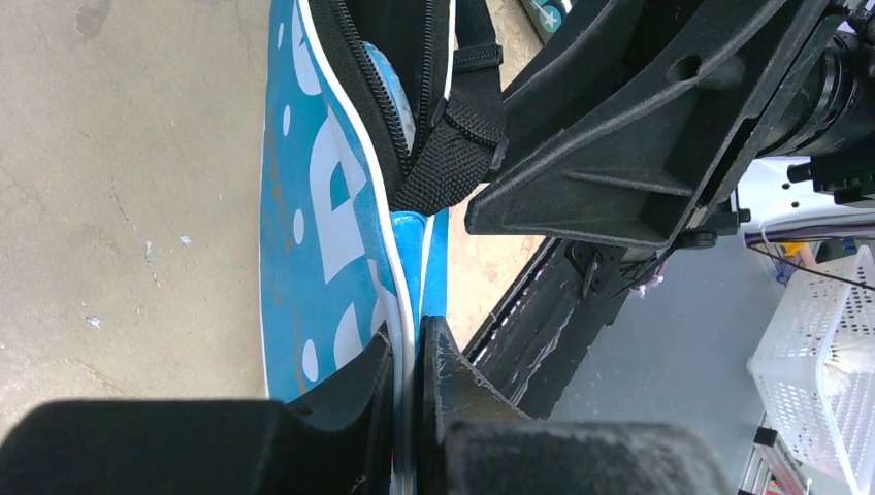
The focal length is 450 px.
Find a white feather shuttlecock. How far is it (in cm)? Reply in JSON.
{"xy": [851, 350], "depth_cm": 74.5}
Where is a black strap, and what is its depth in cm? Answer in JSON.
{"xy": [454, 162], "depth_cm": 12.3}
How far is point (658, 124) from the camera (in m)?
0.15
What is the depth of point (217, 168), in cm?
31.6
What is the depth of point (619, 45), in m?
0.17
